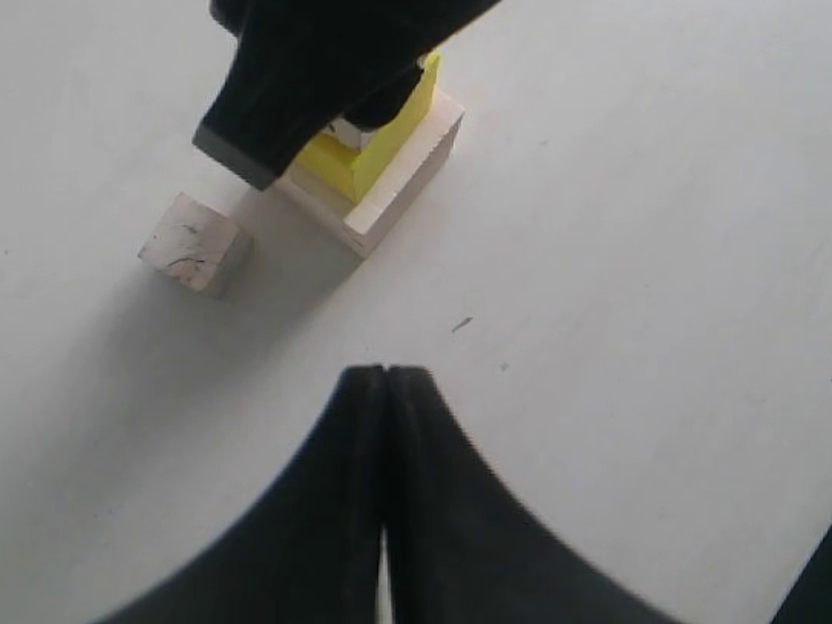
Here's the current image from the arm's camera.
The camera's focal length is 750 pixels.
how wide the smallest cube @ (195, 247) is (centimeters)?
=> 4.6 cm
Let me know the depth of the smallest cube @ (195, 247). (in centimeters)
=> 38.5 cm
